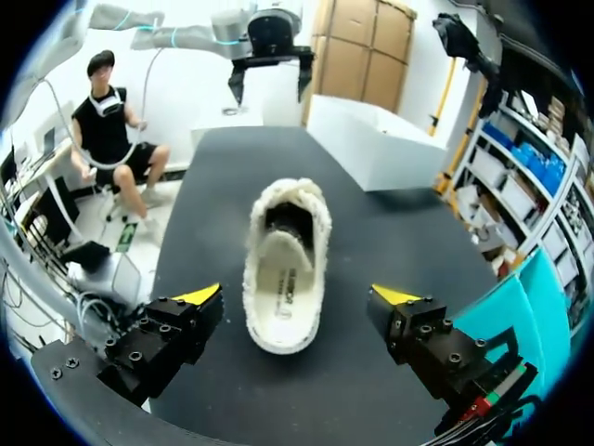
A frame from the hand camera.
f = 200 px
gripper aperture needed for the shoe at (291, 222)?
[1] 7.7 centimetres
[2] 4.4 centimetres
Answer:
1
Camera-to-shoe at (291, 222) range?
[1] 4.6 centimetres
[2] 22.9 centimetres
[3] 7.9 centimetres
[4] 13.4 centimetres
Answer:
2
